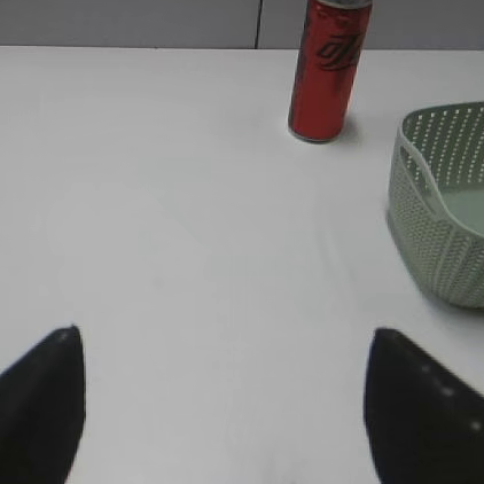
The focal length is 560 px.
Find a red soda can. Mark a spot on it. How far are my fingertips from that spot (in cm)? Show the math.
Where the fingertips would meet: pixel (221, 367), depth ~ 12.0 cm
Red soda can: pixel (329, 61), depth ~ 50.0 cm
Ahead = object depth - fingertip depth = 50.0 - 12.0 = 38.0 cm
Right of the fingertips ~ 10.2 cm
Down from the fingertips ~ -17.1 cm
Straight-line distance = sqrt(ahead**2 + right**2 + down**2) = sqrt(38.0**2 + 10.2**2 + (-17.1)**2) = 42.9 cm
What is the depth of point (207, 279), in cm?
43.2
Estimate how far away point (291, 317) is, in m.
0.407
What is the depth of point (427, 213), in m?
0.395
